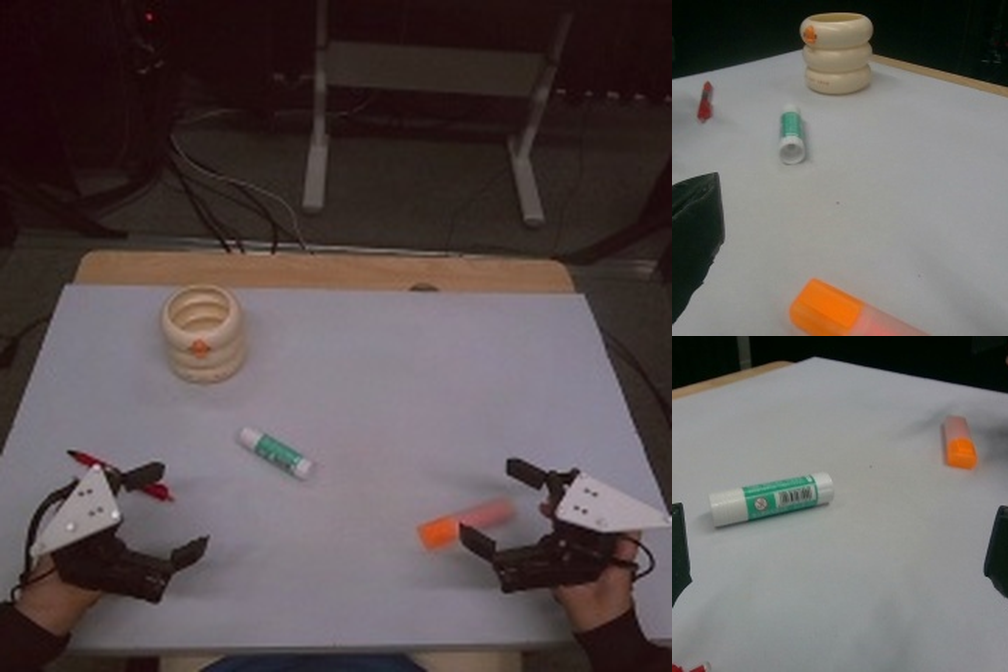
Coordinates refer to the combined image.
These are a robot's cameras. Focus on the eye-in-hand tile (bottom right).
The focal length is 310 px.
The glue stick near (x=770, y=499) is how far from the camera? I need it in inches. 9.0 in
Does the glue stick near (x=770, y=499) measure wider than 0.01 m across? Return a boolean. true
